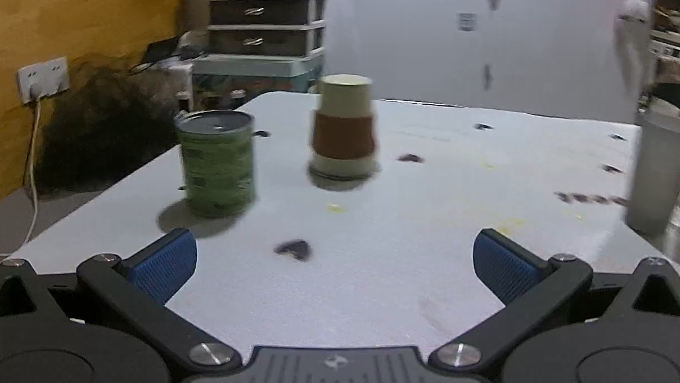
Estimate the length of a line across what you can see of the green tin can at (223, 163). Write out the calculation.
Actual span ≈ 6.7 cm
Edge pixels: (181, 166), (254, 162)
Apparent span = √((254 − 181)² + (166 − 162)²) = 73 px
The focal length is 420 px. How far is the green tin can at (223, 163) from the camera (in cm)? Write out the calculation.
Depth = focal length × actual span / apparent span = 420 × 6.7 / 73 = 38.5 cm
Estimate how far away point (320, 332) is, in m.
0.243
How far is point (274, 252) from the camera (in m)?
0.325
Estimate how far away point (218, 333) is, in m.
0.237
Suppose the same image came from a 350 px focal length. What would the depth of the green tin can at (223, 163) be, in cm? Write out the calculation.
Depth = focal length × actual span / apparent span = 350 × 6.7 / 73 = 32.1 cm
